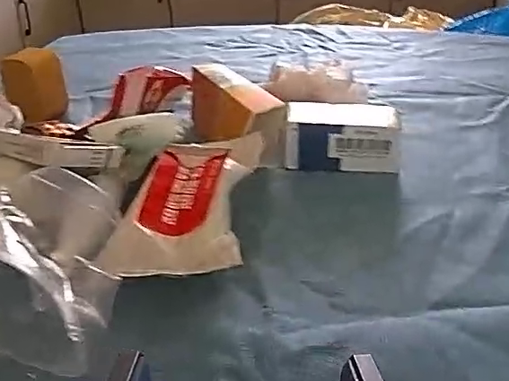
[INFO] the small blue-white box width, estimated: 4.5 centimeters
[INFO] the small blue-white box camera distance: 35.1 centimeters
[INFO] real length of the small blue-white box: 7.5 centimeters
